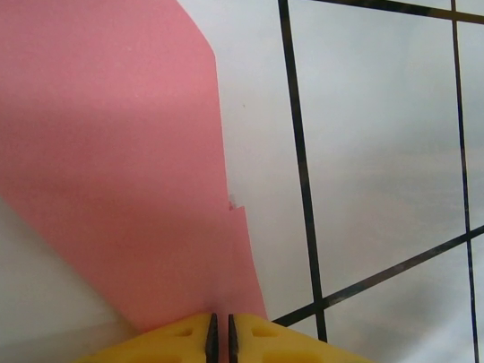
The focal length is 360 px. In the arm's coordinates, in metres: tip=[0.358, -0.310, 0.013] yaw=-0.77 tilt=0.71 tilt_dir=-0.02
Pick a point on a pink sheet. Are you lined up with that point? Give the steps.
Pink sheet: pixel (74, 90)
Going straight down, the gripper lands at: (219, 327)
Error right in the picture ≈ -0.037 m
Error up in the picture ≈ 0.058 m
Picture right, in the arm's axes = (cos(yaw), sin(yaw)) = (cos(-0.77), sin(-0.77)) = (0.718, -0.696)
Picture up, in the arm's axes = (-sin(yaw), cos(yaw)) = (0.696, 0.718)
Move = error right * picture right + error up * picture up = -0.037 * (0.718, -0.696) + 0.058 * (0.696, 0.718) = (0.014, 0.067) m
Target = tip + move = (0.358, -0.310) + (0.014, 0.067) = (0.372, -0.243) m
Length of the move = sqrt(0.014^2 + 0.067^2) = 0.068 m
Lined up (within 0.02 m)? 0.068 >= 0.02, so no
